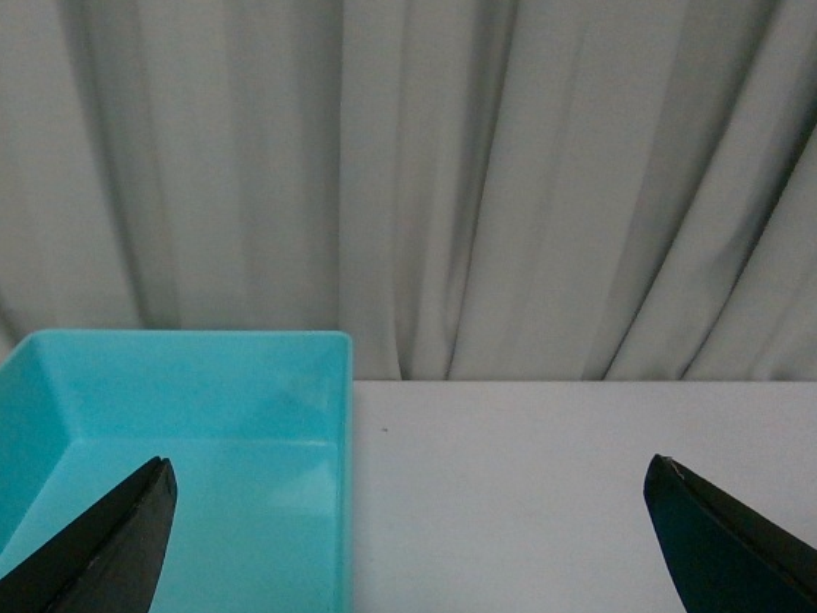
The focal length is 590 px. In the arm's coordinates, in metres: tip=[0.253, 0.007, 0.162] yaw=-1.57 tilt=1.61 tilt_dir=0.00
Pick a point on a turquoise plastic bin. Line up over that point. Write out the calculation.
Turquoise plastic bin: pixel (247, 411)
Where the gripper would land: below the picture
Error right in the picture ≈ -0.080 m
Error up in the picture ≈ 0.290 m
Picture right, in the arm's axes = (cos(yaw), sin(yaw)) = (cos(-1.57), sin(-1.57)) = (0.001, -1.000)
Picture up, in the arm's axes = (-sin(yaw), cos(yaw)) = (1.000, 0.001)
Move = error right × picture right + error up × picture up = -0.080 × (0.001, -1.000) + 0.290 × (1.000, 0.001) = (0.290, 0.080) m
New position = tip + move = (0.253, 0.007) + (0.290, 0.080) = (0.543, 0.087) m
Distance to move = √(0.290² + 0.080²) = 0.301 m
Lined up before moving (within 0.02 m)? 0.301 ≥ 0.02, so no
